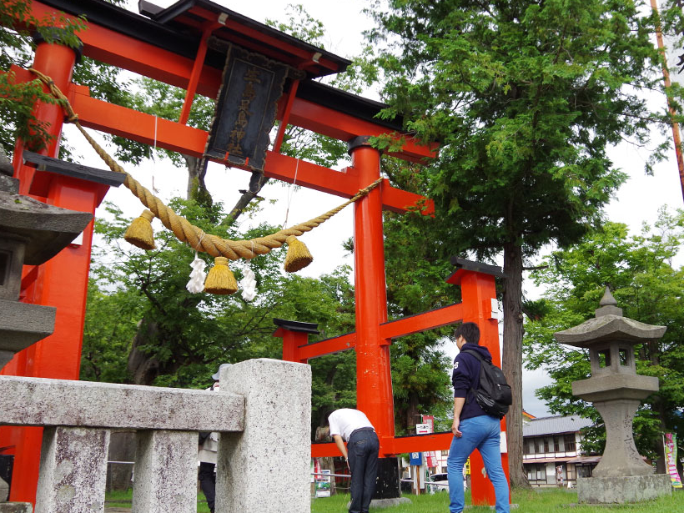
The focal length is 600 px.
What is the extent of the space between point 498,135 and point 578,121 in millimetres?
2381

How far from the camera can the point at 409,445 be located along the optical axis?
882cm

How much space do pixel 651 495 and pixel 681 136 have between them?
21.3 feet

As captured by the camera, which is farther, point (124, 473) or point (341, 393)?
point (341, 393)

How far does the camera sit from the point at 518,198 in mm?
9398

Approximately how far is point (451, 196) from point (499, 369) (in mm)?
4812

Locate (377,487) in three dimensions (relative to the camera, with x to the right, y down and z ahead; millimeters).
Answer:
(489, 3182, 8254)

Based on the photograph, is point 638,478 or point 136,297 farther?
point 136,297

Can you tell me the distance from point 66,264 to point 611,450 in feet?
23.9

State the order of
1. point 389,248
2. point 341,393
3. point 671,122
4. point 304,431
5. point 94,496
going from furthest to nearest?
1. point 341,393
2. point 389,248
3. point 671,122
4. point 304,431
5. point 94,496

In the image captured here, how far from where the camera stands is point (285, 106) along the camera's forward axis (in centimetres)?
1027

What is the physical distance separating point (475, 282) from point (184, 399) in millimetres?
6244

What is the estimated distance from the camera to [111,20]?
901 centimetres

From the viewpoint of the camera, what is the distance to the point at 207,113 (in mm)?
17281

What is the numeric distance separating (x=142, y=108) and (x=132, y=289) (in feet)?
18.3

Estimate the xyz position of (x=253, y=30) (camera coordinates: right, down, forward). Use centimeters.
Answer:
(-133, -341, 917)

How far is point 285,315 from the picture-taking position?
14827mm

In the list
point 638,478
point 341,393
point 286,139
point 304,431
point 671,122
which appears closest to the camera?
point 304,431

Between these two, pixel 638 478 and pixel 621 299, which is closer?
pixel 638 478

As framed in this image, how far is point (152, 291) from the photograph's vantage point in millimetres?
13995

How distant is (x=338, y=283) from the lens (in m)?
21.9

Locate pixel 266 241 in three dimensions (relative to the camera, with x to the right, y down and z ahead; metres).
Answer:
(-1.06, -0.21, 8.49)

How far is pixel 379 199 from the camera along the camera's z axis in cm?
1072
